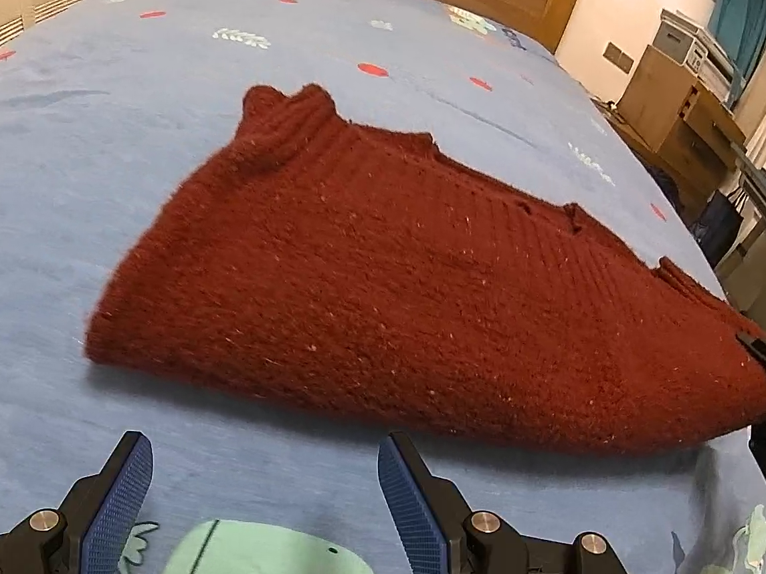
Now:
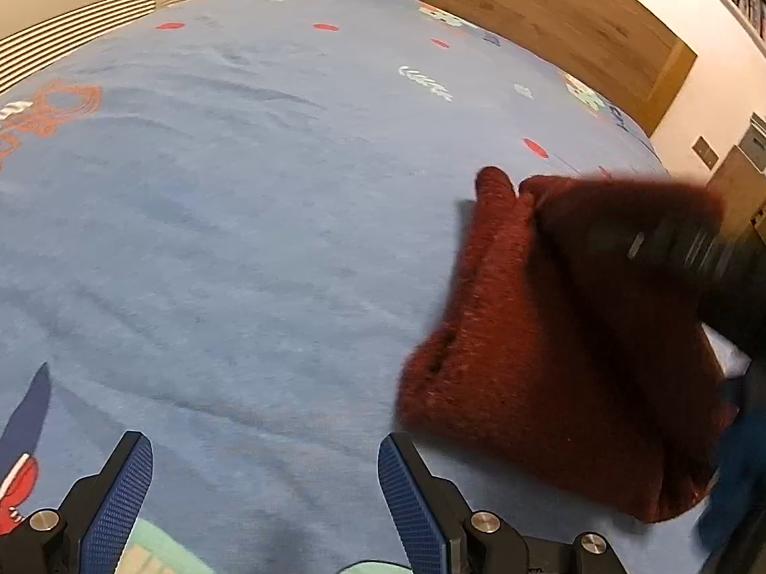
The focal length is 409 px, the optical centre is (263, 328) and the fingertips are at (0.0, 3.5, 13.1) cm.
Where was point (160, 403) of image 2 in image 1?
out of view
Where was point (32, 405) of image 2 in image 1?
out of view
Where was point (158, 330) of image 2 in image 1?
out of view
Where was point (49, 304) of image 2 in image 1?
out of view
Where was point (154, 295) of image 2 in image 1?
out of view
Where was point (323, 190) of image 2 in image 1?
[77, 169]
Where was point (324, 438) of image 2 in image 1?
[15, 396]
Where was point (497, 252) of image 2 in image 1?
[230, 175]
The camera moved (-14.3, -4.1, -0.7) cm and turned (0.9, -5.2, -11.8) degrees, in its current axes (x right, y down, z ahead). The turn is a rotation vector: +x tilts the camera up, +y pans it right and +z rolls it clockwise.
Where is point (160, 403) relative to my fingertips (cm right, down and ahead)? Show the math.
Match in image 1: out of view, so can't triangulate
Depth ≈ 19.5 cm
Right of the camera ≈ -5.0 cm
Down from the camera ≈ 3.7 cm
From the fingertips = (right, down, depth) - fingertips = (-5.0, 3.7, 19.5) - (0.0, 3.5, 13.1) = (-5.0, 0.2, 6.4) cm
Between the fingers? no
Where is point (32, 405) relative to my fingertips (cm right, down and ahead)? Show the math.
Match in image 1: out of view, so can't triangulate
Depth ≈ 18.6 cm
Right of the camera ≈ -12.0 cm
Down from the camera ≈ 4.0 cm
From the fingertips = (right, down, depth) - fingertips = (-12.0, 4.0, 18.6) - (0.0, 3.5, 13.1) = (-12.0, 0.5, 5.5) cm
Between the fingers? no
